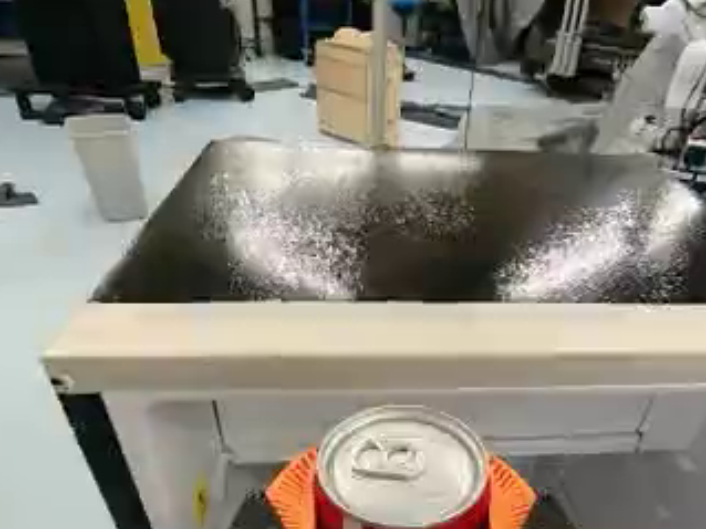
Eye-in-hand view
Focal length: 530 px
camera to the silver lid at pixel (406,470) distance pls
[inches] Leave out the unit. 6.9
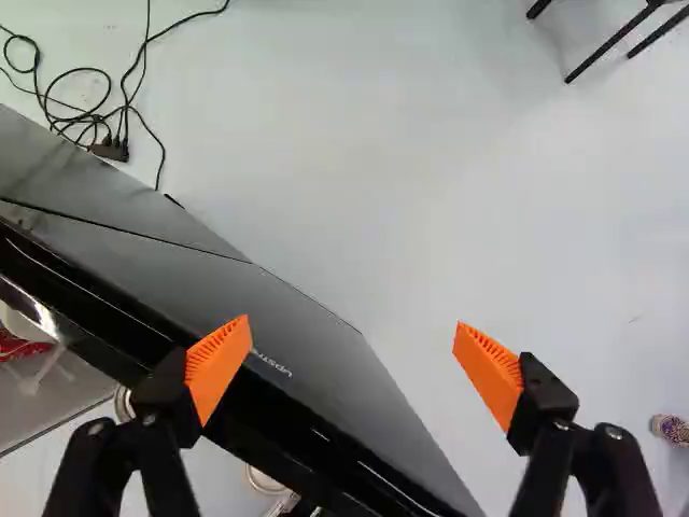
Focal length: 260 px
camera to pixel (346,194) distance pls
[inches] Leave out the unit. 39.8
